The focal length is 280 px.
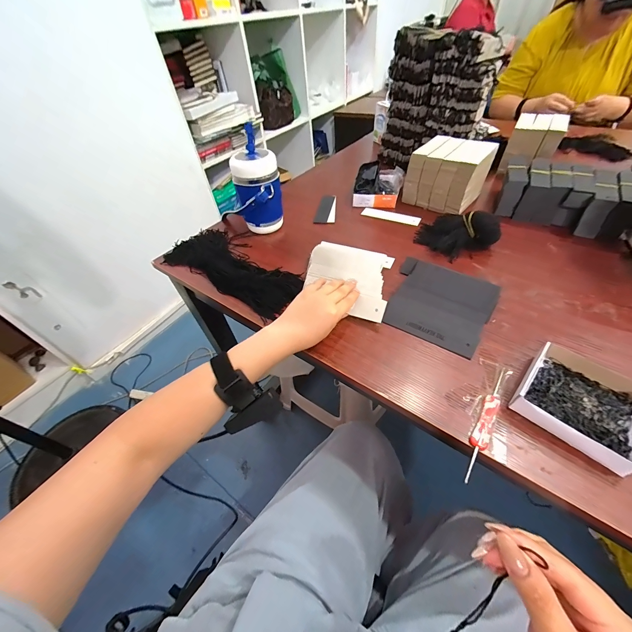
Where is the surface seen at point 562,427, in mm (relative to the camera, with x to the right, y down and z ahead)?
(250, 113, 282)

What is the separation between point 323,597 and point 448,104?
36.83 inches

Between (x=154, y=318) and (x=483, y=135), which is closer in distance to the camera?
(x=483, y=135)

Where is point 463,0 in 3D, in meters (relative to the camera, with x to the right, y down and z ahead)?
(0.964, -2.059, 1.815)

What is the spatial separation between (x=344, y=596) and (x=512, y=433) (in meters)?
0.298

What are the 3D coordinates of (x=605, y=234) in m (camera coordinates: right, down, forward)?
(0.528, -0.148, 0.507)

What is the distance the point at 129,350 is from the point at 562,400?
152.8 cm

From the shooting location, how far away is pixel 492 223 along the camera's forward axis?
49.4 centimetres

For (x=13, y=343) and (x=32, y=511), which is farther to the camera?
(x=13, y=343)

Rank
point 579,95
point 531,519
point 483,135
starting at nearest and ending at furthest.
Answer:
point 531,519 < point 483,135 < point 579,95

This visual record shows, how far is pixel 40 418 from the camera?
3.660 feet

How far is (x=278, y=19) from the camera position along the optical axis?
62.90 inches

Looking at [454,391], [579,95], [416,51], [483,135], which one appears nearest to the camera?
[454,391]

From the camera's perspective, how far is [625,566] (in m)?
0.716

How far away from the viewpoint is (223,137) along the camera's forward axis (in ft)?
4.512

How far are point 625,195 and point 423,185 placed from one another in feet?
1.095

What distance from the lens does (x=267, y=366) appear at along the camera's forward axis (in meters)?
0.339

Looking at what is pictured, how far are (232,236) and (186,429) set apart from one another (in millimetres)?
430

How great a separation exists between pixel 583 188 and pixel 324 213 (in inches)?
18.88

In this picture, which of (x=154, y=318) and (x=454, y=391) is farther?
(x=154, y=318)

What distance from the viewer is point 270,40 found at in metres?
1.644

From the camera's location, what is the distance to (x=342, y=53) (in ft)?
6.320

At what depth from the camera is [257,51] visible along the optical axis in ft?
5.329
